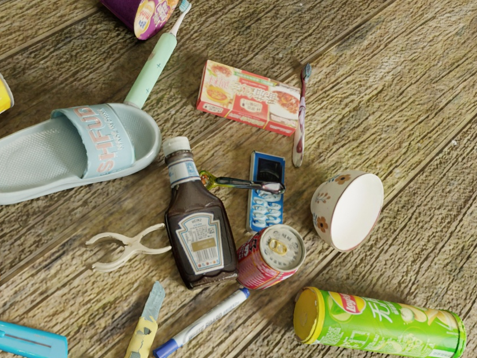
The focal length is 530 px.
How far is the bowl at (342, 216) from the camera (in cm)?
73.0
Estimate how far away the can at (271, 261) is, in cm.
66.7
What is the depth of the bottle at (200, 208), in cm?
67.8
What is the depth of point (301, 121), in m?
0.803
